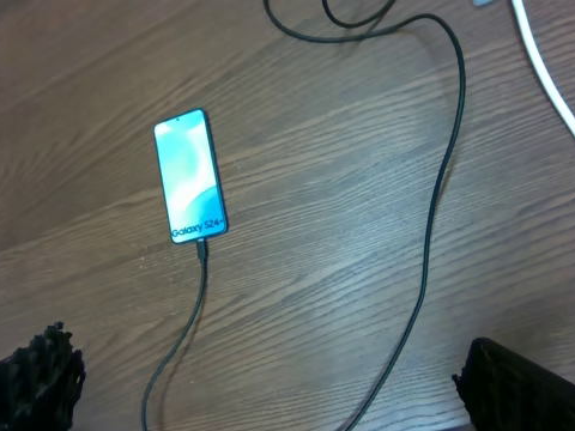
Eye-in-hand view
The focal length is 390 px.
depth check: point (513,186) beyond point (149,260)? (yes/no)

No

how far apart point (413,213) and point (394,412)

Around 0.202 meters.

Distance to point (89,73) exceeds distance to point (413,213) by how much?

It's 0.137 meters deeper.

